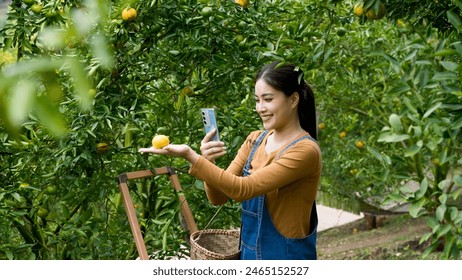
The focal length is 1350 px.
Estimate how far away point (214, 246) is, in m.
4.971
